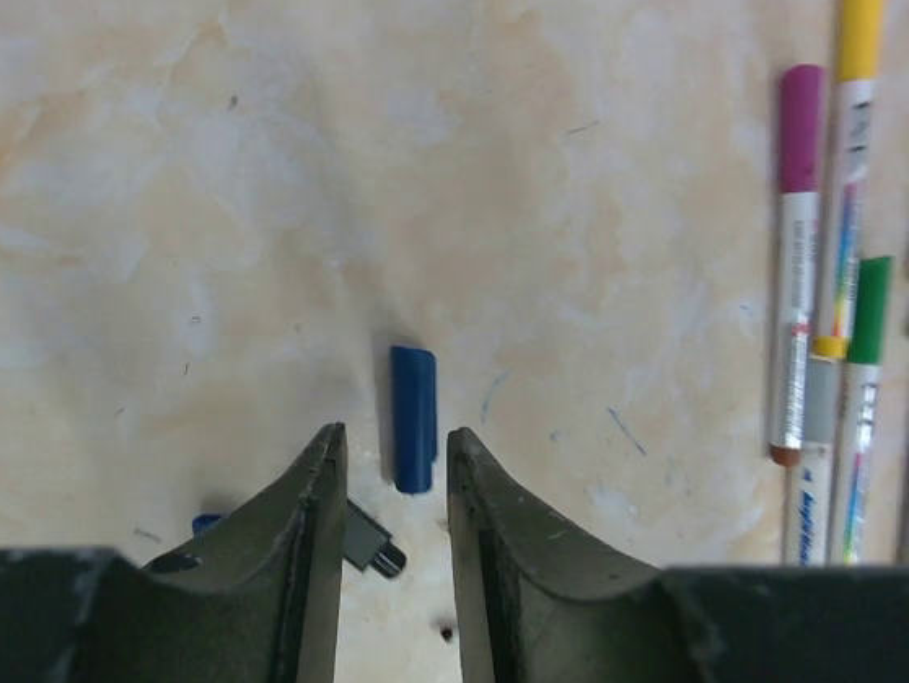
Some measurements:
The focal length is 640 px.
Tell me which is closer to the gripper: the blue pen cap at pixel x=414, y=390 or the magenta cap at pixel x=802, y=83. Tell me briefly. The nearer one: the blue pen cap.
